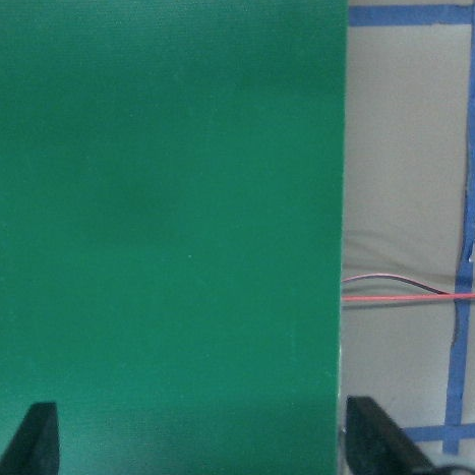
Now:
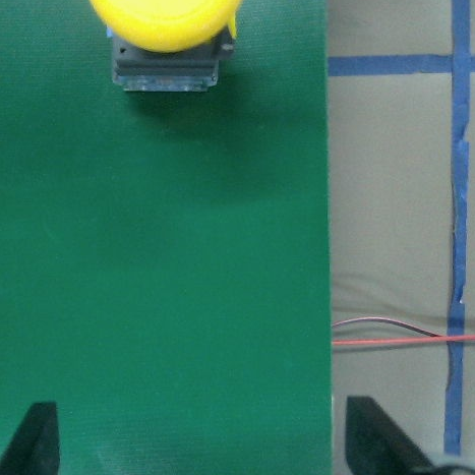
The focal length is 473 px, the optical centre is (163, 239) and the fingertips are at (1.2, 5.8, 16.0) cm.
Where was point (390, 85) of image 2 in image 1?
[406, 37]
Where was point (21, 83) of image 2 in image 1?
[32, 31]
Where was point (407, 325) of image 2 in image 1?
[415, 282]
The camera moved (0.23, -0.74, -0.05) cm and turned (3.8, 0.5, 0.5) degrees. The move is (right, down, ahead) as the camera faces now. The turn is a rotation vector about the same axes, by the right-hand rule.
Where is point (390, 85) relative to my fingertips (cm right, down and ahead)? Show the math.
Same point in image 1: (406, 37)
Lens distortion: small, but there's too little parallax to triangulate reliably
Estimated depth ≈ 25.0 cm
Right of the camera = (x - centre x) * depth / focal length = (390 - 163) * 25.0 / 473 = 12.0 cm
Down from the camera = (y - centre y) * depth / focal length = (85 - 239) * 25.0 / 473 = -8.1 cm
Offset = (right, down, depth) - fingertips = (12.0, -8.1, 25.0) - (1.2, 5.8, 16.0) = (10.8, -13.9, 9.0) cm
Would closing now pinch that exact spot? no
